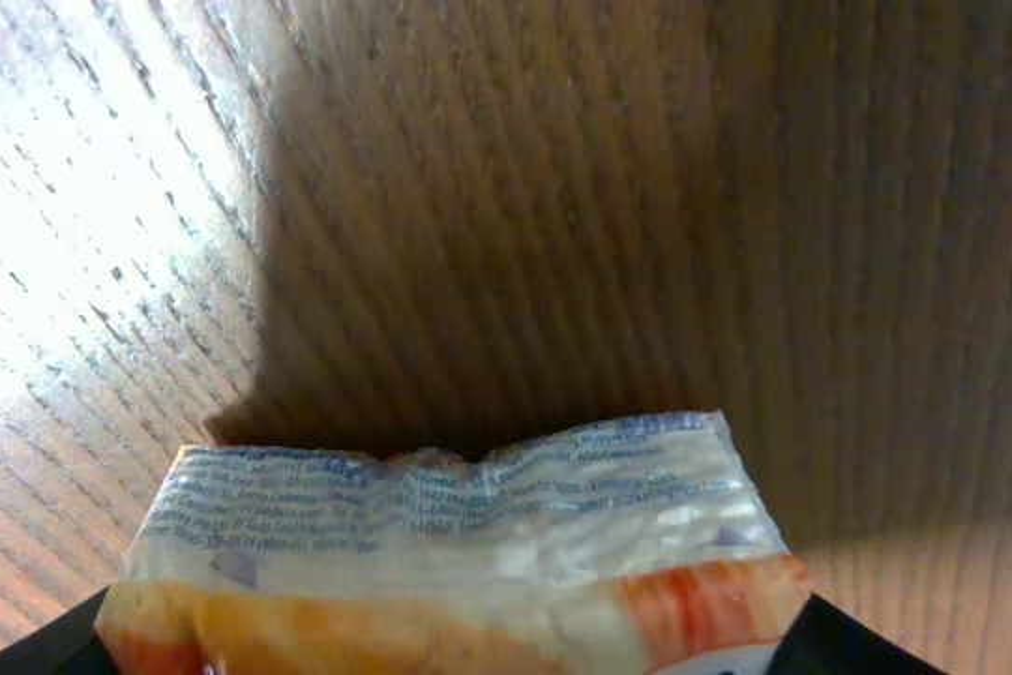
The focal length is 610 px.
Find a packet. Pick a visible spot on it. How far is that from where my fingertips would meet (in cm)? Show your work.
Where the fingertips would meet: at (447, 554), depth ~ 9.5 cm
Packet: at (580, 555), depth ~ 6.5 cm
Forward = object depth - fingertip depth = 6.5 - 9.5 = -3.0 cm
Right of the fingertips ~ 1.4 cm
Down from the fingertips ~ -1.1 cm
Total distance = sqrt(forward**2 + right**2 + down**2) = sqrt((-3.0)**2 + 1.4**2 + (-1.1)**2) = 3.5 cm
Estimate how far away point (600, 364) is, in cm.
7.5
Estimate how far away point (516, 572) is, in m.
0.06
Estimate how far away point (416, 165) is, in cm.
6.0
